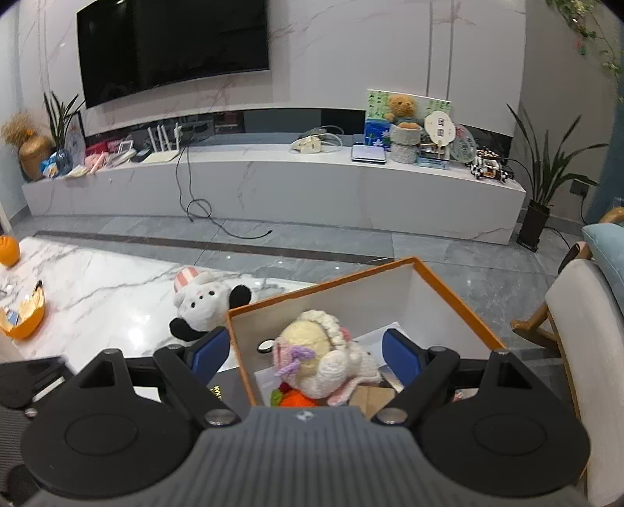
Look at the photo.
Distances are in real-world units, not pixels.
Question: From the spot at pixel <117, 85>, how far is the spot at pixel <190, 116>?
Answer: ~50.2 centimetres

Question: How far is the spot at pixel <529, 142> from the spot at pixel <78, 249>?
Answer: ~174.3 centimetres

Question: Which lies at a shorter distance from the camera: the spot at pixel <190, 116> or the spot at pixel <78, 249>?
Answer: The spot at pixel <78, 249>

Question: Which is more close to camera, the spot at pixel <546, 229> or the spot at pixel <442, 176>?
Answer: The spot at pixel <442, 176>

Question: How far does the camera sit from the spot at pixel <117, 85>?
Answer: ~112.6 centimetres

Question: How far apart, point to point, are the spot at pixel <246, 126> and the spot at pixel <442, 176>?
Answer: ~98.2 centimetres

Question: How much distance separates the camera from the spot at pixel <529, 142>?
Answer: ~99.1 centimetres

